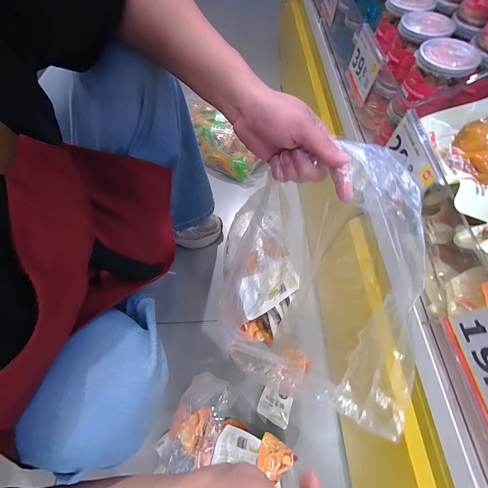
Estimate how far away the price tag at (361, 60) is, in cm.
35.8
